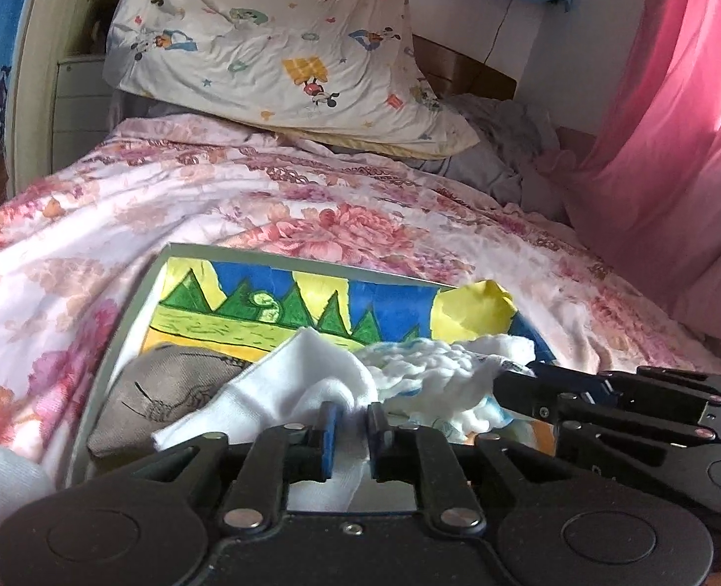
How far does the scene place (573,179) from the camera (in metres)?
1.08

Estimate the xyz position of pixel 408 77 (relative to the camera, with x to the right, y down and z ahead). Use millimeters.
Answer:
(146, -656, 981)

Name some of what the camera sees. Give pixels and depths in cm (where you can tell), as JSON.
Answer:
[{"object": "curtain", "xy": [669, 129]}, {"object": "bedspread", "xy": [298, 213], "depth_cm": 53.4}, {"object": "pillow", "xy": [278, 61], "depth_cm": 81.8}, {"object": "sock", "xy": [298, 386]}, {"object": "box", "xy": [116, 338], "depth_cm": 19.8}, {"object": "cloth", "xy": [438, 372]}]

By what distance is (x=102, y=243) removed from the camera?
0.32 m

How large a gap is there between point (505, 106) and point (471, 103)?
0.666 feet

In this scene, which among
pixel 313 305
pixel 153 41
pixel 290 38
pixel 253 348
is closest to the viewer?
pixel 253 348

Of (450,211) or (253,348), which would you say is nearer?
(253,348)

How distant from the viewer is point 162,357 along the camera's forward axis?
19.8 cm

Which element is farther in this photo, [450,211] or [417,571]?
[450,211]

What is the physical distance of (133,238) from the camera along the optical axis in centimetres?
34.9

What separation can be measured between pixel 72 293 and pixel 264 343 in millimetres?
182

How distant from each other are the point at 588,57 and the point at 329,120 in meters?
1.26

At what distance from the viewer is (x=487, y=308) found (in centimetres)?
39.8

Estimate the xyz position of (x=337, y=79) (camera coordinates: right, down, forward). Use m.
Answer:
(-0.058, -0.567, 0.863)

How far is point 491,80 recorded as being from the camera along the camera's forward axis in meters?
1.51

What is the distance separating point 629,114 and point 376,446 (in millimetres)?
1322

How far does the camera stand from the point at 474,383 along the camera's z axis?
0.574 feet

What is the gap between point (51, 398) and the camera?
158 mm
